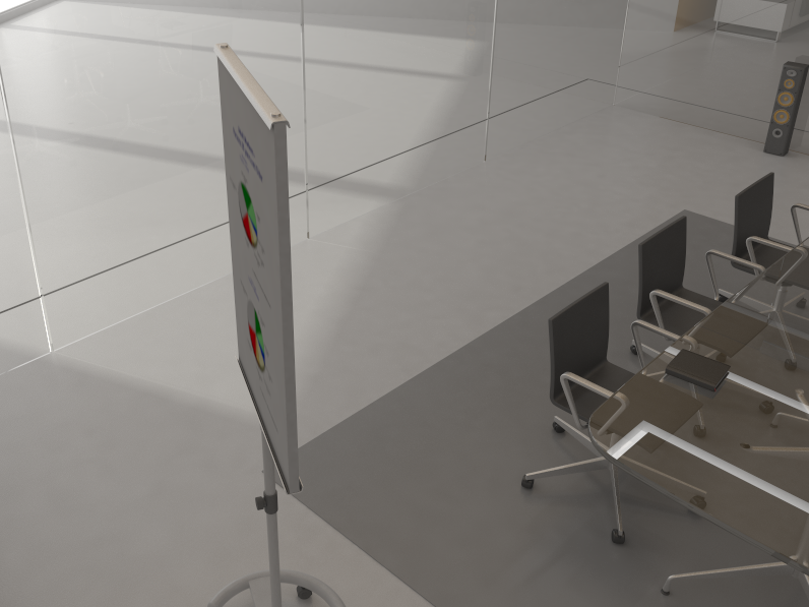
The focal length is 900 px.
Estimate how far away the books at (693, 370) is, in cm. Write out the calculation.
Endpoints: (672, 359), (724, 380)
Real size ≈ 20.8 cm
Size in the image = √((724 - 672)² + (380 - 359)²) = 56 px
Distance = focal length × real size / size in the image = 900 × 20.8 / 56 = 334.3 cm
